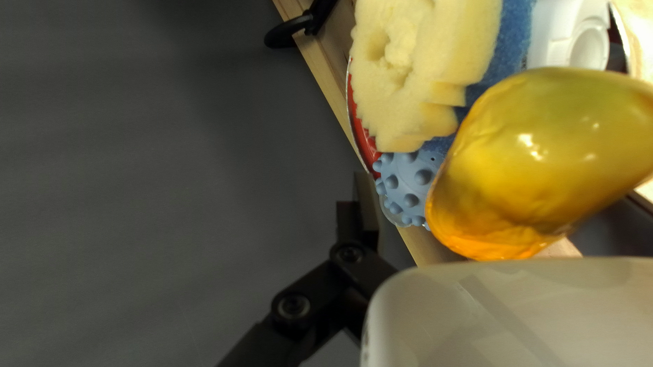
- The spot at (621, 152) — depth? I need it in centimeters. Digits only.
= 9.4
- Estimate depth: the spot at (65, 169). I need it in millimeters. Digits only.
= 375
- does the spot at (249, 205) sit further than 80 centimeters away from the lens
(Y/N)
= N
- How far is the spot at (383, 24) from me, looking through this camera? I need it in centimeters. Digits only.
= 19.1
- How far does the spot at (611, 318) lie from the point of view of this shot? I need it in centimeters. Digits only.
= 6.6
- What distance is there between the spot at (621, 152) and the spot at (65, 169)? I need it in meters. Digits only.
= 0.447
